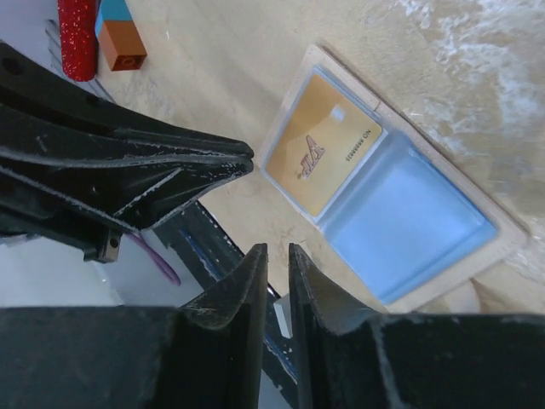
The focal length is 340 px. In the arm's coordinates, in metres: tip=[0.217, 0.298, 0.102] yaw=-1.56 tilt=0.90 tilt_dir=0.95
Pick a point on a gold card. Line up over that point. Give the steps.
Gold card: at (328, 135)
Spot straight below the gripper: (375, 201)
Error right in the image ≈ -0.040 m
Error up in the image ≈ 0.034 m
Image right, in the arm's axes = (cos(yaw), sin(yaw)) = (cos(-1.56), sin(-1.56)) = (0.011, -1.000)
Image up, in the arm's axes = (-sin(yaw), cos(yaw)) = (1.000, 0.011)
Move = error right · image right + error up · image up = -0.040 · (0.011, -1.000) + 0.034 · (1.000, 0.011) = (0.034, 0.040) m
Goal = tip + move = (0.217, 0.298) + (0.034, 0.040) = (0.251, 0.338) m
Distance to move = √(0.034² + 0.040²) = 0.052 m
Lined up before moving (within 0.02 m)? 0.052 ≥ 0.02, so no
